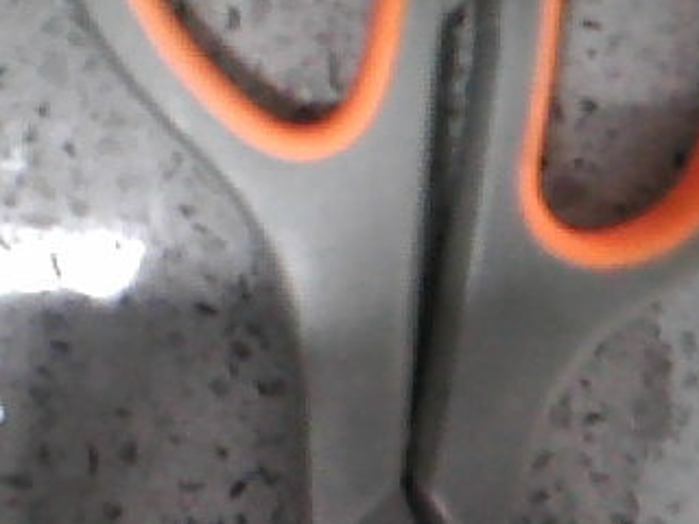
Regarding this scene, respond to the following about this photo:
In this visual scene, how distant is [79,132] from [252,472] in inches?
1.75

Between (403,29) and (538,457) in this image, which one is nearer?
(403,29)

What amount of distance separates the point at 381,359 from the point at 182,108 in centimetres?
3.4

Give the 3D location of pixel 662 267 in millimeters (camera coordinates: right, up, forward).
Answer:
(33, -1, 116)

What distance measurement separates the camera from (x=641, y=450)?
132 millimetres

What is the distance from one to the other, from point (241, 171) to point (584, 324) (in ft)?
0.132

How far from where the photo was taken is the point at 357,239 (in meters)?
0.111

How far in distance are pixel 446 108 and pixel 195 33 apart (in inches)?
1.11

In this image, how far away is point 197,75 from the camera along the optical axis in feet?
0.356

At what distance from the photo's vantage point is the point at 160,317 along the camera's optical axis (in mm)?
123

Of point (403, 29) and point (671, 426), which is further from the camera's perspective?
point (671, 426)

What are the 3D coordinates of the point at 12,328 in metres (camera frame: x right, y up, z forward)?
(-0.039, -0.008, 0.121)

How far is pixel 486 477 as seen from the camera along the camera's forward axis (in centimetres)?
11.9

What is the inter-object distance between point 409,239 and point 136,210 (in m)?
0.032

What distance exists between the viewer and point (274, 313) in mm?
124

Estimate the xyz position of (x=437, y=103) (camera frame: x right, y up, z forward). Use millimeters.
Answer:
(9, 16, 112)

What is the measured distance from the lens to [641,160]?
0.406 feet

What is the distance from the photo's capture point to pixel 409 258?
0.112m

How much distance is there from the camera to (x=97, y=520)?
12.7 centimetres

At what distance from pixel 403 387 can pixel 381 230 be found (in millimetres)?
18
